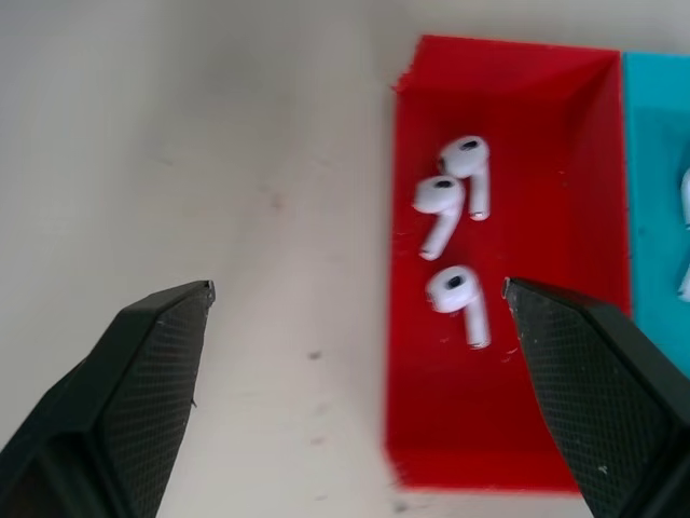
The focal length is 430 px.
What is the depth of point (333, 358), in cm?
19.5
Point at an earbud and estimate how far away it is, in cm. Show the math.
Position in the image: (454, 290)
Edge pixels: (445, 270), (481, 347)
Size in the image = √((481 - 445)² + (347 - 270)²) = 85 px
Actual size ≈ 3.8 cm
Depth = focal length · actual size / size in the image = 430 · 3.8 / 85 = 19.2 cm
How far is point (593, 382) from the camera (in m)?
0.070
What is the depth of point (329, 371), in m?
0.194
